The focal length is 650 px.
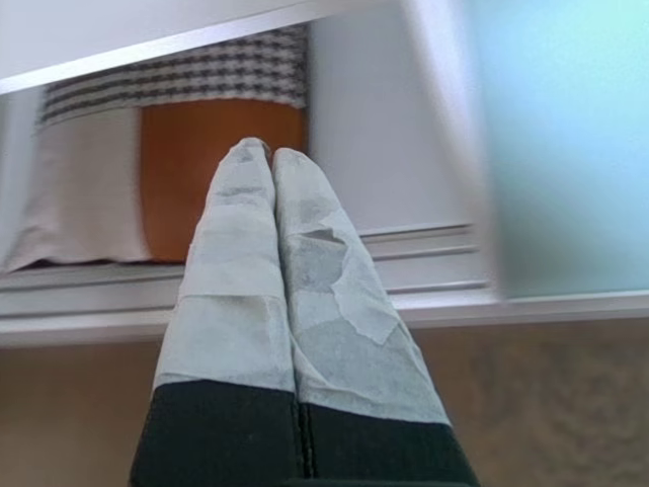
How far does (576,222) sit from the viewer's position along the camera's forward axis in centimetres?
51.1

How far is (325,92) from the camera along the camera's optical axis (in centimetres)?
86.1

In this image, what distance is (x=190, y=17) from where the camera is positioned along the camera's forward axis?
0.39 m

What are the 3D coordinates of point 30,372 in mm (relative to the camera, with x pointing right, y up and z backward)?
(-452, -201, -960)

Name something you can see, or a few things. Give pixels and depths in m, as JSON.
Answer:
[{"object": "cushion", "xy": [185, 149], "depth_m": 0.765}]

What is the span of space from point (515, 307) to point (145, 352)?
1.625ft

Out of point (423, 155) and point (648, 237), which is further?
point (423, 155)

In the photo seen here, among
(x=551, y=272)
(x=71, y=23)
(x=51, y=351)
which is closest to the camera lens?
(x=71, y=23)

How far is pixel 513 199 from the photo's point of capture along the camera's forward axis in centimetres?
45.8

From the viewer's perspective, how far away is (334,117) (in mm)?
853

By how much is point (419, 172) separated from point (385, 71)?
14.3cm

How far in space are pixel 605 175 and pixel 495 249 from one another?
0.492 ft

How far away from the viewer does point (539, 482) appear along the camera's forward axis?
77.2cm

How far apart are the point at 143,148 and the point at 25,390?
17.96 inches

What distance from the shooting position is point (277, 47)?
79.5cm

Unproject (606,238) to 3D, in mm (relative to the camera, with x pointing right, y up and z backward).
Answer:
(216, 5, -554)

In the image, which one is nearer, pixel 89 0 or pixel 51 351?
pixel 89 0

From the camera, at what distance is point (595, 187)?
44.6 cm
